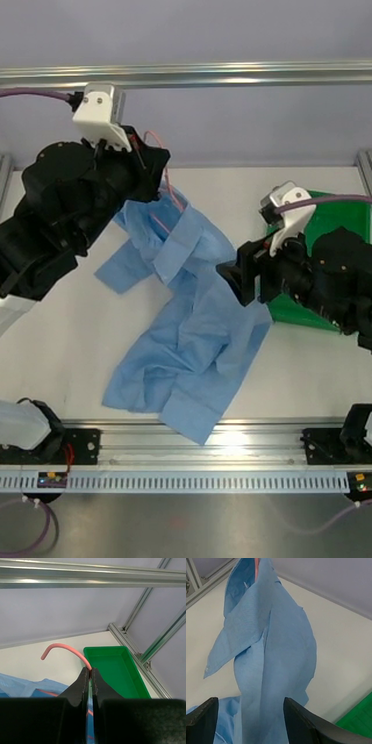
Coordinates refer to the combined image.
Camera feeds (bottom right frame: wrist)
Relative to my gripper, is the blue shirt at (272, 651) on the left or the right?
right
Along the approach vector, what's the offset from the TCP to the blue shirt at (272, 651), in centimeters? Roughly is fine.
6 cm
